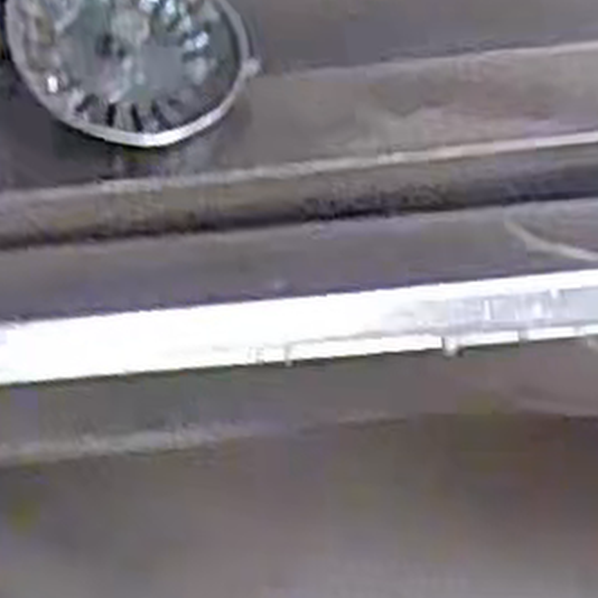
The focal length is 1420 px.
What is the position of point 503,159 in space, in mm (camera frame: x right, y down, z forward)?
(65, -44, 454)

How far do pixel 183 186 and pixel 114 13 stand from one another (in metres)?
0.067

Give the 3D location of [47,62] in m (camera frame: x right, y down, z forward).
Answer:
(-0.079, -0.074, 0.466)

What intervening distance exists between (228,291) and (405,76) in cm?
10.8

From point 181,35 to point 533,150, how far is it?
0.123m

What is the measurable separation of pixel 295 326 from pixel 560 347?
80 mm

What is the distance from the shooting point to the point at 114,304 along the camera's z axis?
0.436 meters

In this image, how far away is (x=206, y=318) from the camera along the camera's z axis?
0.428 meters

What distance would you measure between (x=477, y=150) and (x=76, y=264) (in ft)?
0.429

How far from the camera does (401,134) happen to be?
463 millimetres

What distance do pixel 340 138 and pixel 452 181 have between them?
1.53 inches

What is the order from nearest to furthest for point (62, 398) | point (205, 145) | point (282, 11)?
point (62, 398), point (205, 145), point (282, 11)

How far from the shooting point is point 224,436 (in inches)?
16.19

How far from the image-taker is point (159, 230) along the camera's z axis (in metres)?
0.449

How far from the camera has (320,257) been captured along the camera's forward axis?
17.37 inches

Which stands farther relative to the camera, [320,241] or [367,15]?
[367,15]

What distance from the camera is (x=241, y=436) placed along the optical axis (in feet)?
1.355

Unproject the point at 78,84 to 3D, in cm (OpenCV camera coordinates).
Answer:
(-6.9, -6.7, 46.2)

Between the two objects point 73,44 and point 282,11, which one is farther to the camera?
point 282,11

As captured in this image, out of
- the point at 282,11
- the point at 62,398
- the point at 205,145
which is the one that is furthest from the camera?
the point at 282,11

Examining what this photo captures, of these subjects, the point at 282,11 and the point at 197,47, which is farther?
the point at 282,11

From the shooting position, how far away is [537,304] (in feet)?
1.408

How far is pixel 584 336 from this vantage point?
0.425 meters
